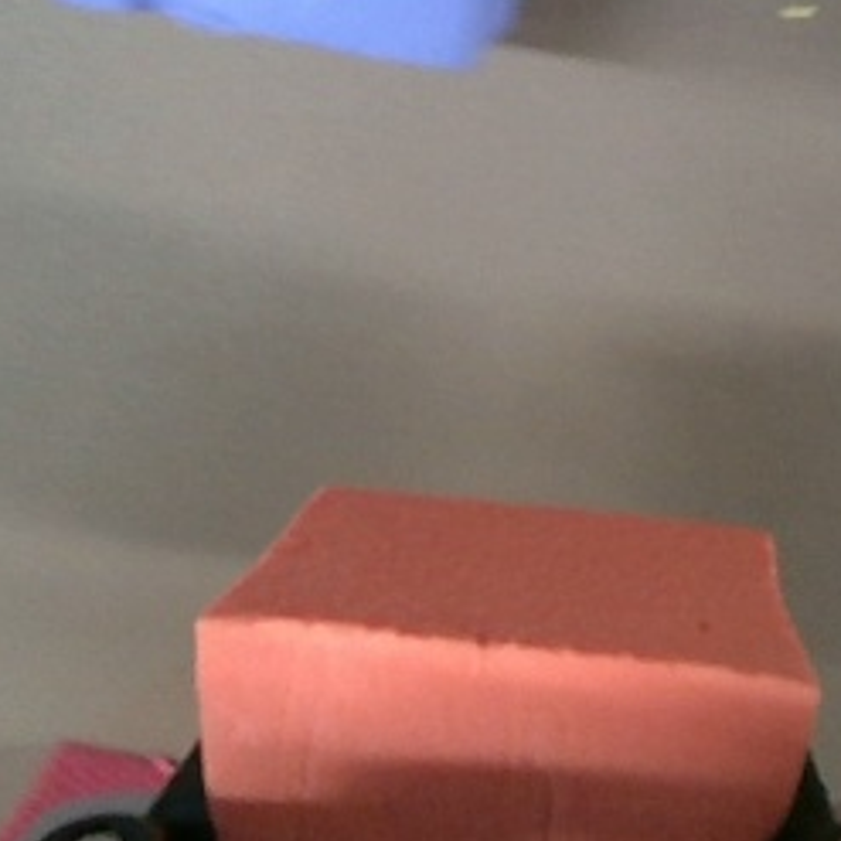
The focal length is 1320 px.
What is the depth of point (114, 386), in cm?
27.4
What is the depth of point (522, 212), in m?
0.257
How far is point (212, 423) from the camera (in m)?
0.275
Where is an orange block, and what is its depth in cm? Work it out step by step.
Pixel: (505, 737)
Edges: (209, 788), (795, 788)
Span in pixels = 795 - 209 = 586 px
Physical span ≈ 5.5 cm
Depth = focal length × physical span / span in pixels = 1320 × 5.5 / 586 = 12.4 cm
